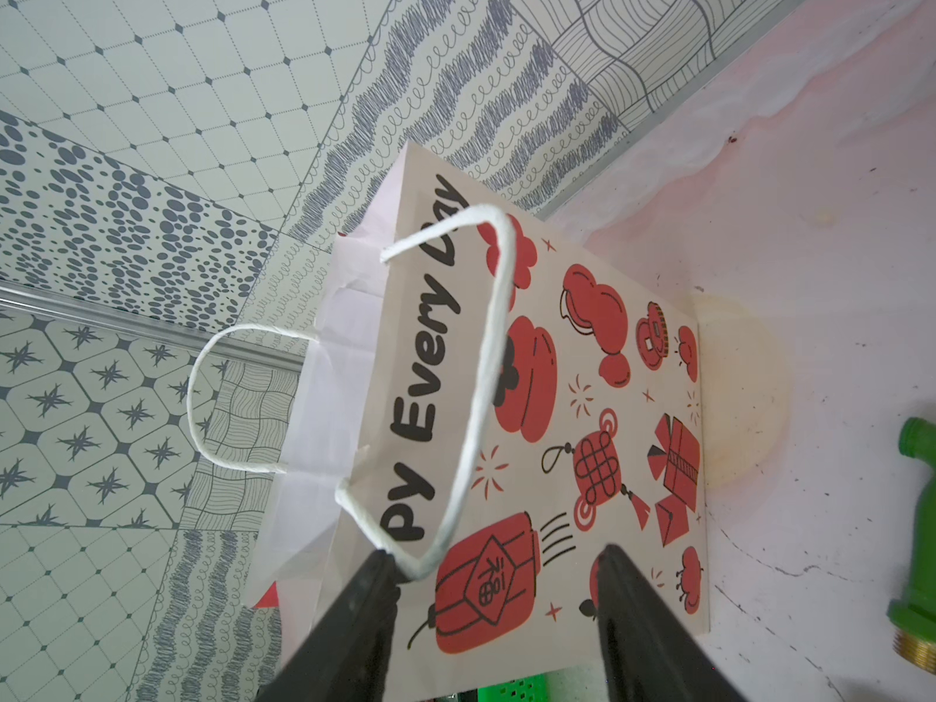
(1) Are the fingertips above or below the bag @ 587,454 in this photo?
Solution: The fingertips appear below the bag @ 587,454 in the photo.
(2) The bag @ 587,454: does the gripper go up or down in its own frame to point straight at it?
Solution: It's down.
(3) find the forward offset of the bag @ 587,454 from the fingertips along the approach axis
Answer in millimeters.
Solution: The bag @ 587,454: 100 mm.
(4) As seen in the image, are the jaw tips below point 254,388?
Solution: Yes.
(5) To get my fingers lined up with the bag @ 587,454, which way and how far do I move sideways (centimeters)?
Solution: Just about 5.0 cm to the right.
